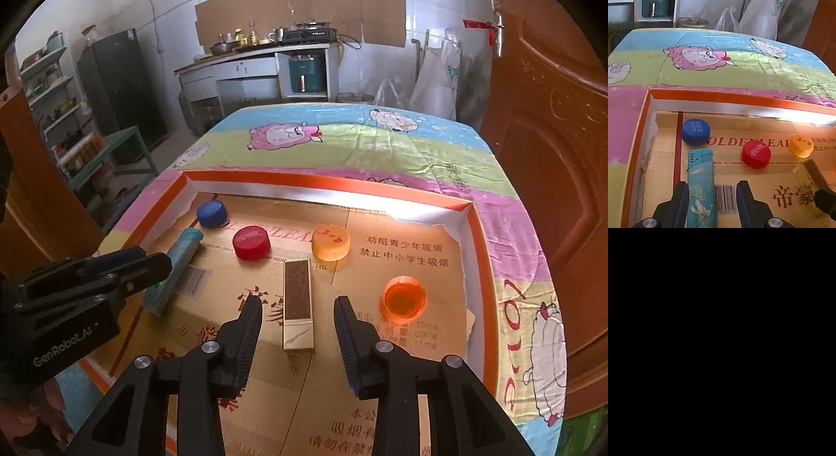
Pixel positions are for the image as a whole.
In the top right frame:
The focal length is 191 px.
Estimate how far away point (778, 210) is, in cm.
15.5
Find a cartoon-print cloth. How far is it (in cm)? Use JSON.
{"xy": [716, 63], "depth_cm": 32.1}
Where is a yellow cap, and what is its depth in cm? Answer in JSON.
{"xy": [801, 146], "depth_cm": 20.0}
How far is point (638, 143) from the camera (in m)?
0.160
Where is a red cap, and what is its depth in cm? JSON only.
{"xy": [756, 155], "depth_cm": 18.0}
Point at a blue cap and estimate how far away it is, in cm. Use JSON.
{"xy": [696, 131], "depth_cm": 19.0}
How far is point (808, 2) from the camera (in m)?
1.028
